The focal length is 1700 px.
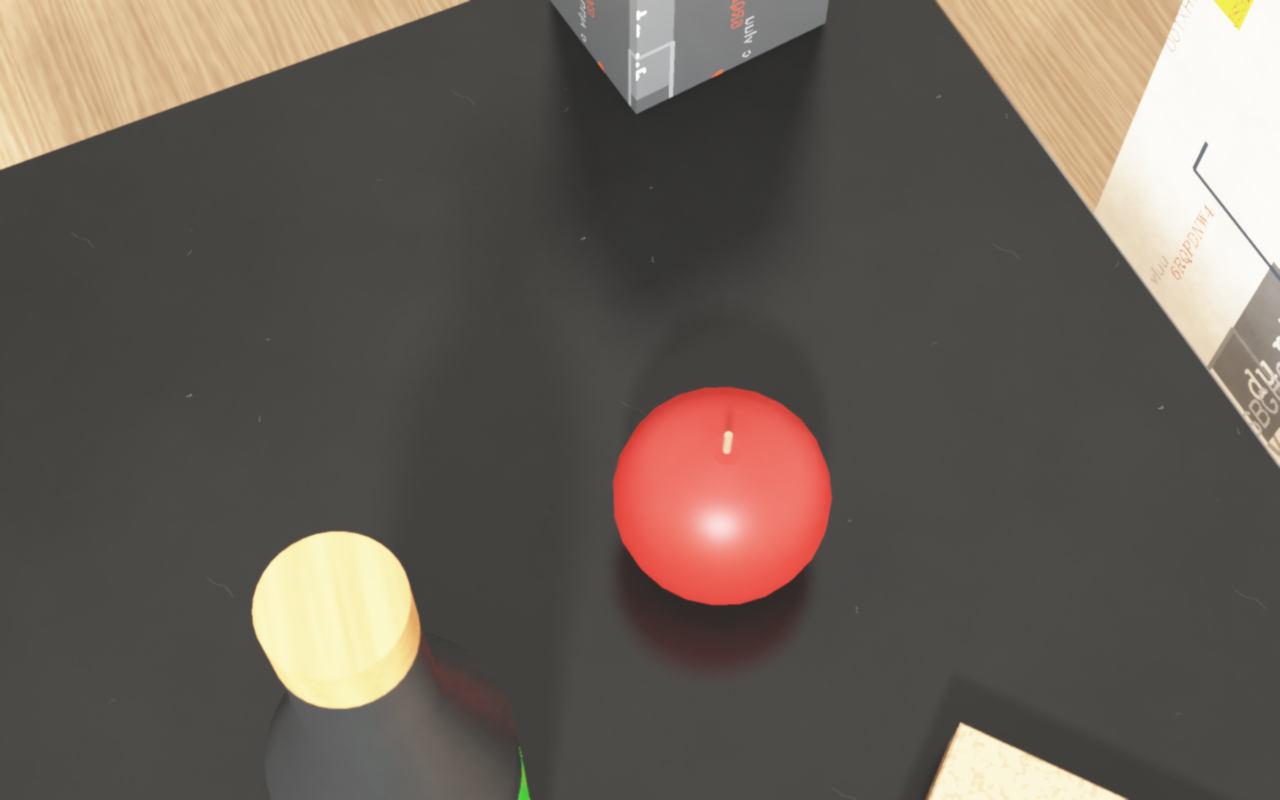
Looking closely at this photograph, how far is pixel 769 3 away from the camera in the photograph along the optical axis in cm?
65.8

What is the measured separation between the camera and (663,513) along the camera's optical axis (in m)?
0.53

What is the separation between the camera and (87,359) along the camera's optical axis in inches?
24.21

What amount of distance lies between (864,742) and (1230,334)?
0.64 metres

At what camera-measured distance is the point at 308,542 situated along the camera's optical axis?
330 mm

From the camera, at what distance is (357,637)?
32.1 cm

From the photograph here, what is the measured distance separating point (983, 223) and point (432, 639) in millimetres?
330

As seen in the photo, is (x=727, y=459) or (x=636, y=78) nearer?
(x=727, y=459)

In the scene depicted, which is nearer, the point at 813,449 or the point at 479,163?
the point at 813,449

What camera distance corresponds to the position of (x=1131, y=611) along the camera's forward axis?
1.874ft

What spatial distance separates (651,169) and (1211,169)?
1.680ft

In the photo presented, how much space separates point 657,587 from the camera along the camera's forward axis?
0.57 meters

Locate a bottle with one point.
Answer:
(374, 686)

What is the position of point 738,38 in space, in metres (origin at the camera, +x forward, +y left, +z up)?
(0.666, -0.039, 0.141)

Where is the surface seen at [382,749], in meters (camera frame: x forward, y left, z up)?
(0.357, 0.054, -0.073)

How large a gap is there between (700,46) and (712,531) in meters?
0.22

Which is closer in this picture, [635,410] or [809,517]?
[809,517]

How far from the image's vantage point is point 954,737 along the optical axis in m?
0.53
